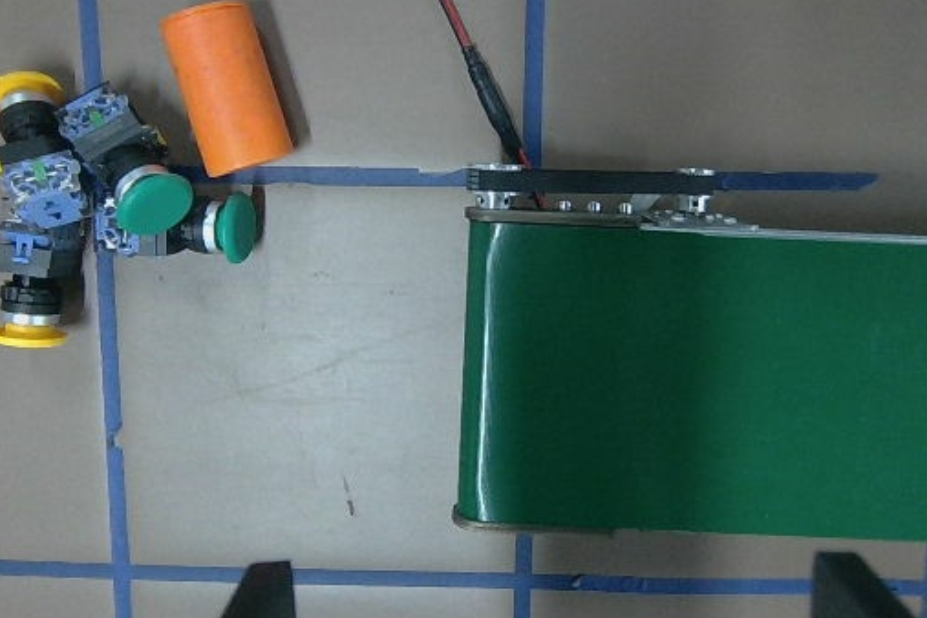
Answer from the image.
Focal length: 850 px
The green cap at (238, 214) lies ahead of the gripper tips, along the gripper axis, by 11.9 inches.
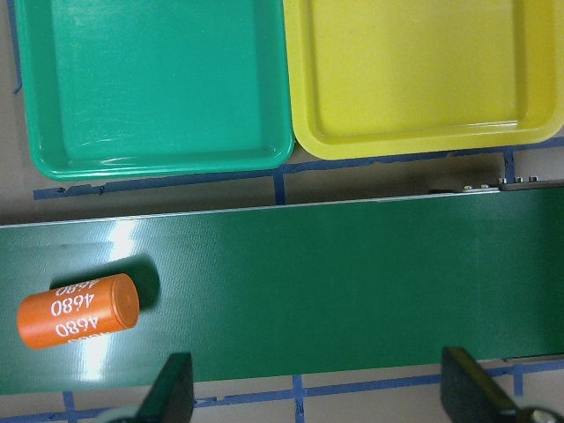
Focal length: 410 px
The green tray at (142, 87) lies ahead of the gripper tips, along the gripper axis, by 10.2 inches.
